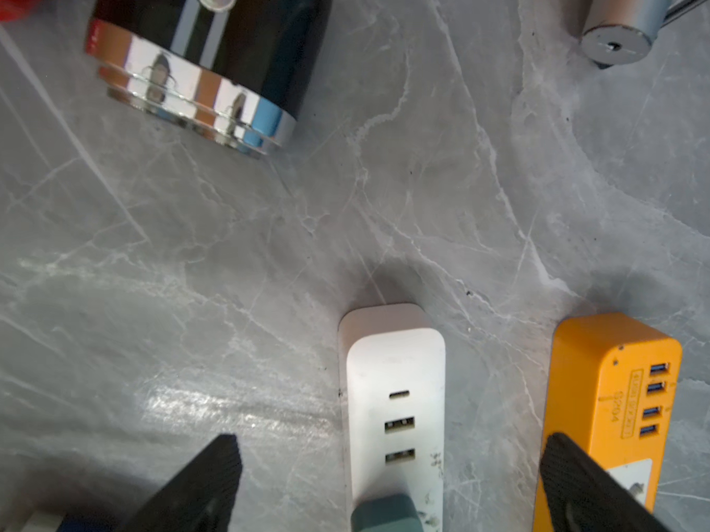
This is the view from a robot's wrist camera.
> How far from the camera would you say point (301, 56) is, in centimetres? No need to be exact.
That's 11 centimetres.
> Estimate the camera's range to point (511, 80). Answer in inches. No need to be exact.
About 6 inches from the camera.
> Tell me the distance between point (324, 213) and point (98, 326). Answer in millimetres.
Close to 91 millimetres.
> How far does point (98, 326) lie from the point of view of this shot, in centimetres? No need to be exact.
It's roughly 14 centimetres from the lens.
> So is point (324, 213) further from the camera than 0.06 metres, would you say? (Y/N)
Y.
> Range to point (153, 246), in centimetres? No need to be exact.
Approximately 14 centimetres.
